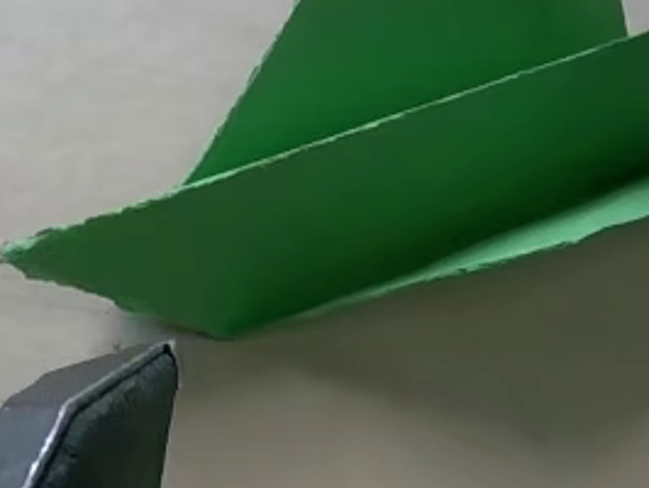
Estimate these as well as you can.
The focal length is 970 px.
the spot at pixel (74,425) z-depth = 7.7 cm.
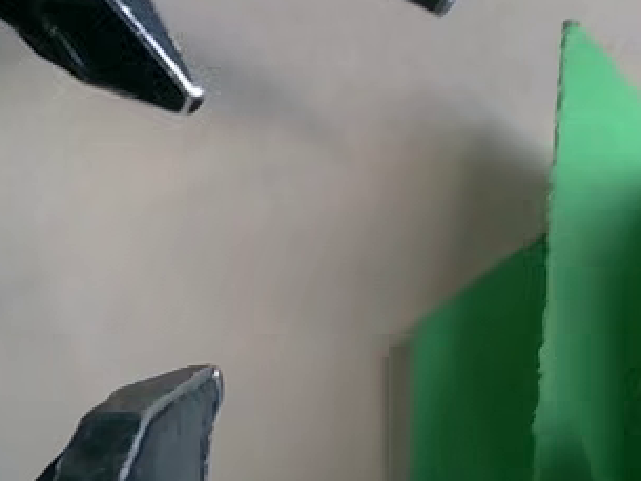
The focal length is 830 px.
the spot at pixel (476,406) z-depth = 15.3 cm.
